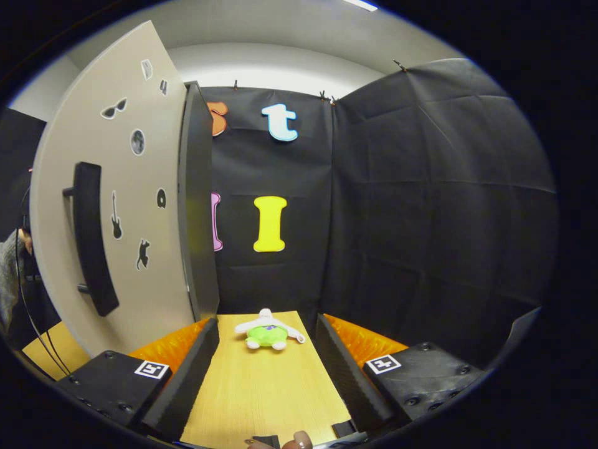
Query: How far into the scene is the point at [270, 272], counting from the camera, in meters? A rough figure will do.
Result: approx. 1.01 meters
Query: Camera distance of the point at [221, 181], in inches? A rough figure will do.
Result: approx. 35 inches
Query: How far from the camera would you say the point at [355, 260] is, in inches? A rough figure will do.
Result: approx. 38 inches
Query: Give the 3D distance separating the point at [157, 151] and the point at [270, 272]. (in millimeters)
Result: approx. 868 millimeters
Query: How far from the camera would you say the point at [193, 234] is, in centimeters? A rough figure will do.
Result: approx. 44 centimeters
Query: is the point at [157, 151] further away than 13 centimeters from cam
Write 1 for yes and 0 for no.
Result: 1
